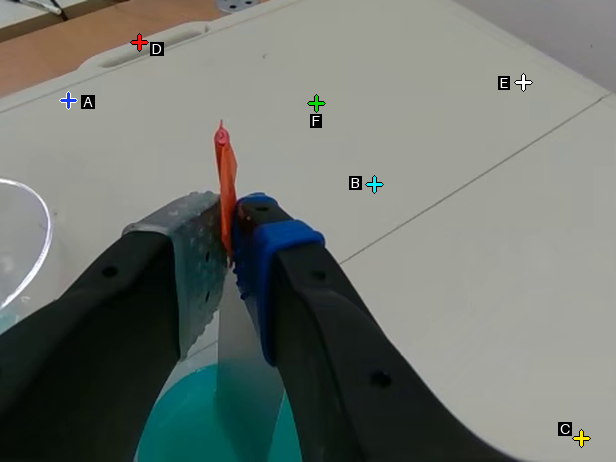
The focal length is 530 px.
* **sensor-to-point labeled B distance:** 35.8 cm
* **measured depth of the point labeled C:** 26.8 cm
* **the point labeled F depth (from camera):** 40.4 cm
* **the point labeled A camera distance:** 38.7 cm
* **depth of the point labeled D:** 45.2 cm
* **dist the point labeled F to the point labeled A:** 19.1 cm
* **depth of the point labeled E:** 43.1 cm
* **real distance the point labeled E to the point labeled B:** 17.6 cm
